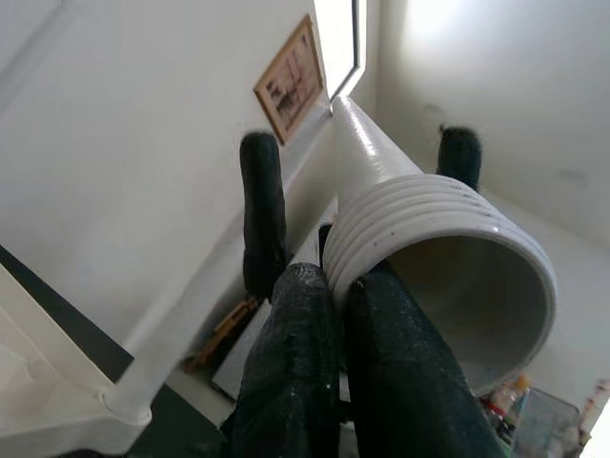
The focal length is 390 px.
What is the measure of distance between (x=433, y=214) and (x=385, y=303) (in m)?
0.023

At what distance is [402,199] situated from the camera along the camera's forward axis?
84 millimetres

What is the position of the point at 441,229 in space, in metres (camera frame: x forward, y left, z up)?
(0.076, -0.025, 0.000)

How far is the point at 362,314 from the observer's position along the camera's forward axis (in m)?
0.069

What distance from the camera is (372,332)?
6.5cm

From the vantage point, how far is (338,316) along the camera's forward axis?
0.252 feet

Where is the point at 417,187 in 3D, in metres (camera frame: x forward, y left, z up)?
(0.086, -0.023, 0.009)

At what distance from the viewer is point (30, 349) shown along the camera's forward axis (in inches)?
15.20

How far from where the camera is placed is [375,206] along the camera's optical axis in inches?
3.44

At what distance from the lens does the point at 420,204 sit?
81 mm

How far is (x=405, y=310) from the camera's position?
2.66 inches

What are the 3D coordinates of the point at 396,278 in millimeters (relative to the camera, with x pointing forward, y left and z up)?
(73, -16, -10)

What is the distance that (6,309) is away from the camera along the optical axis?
419 millimetres
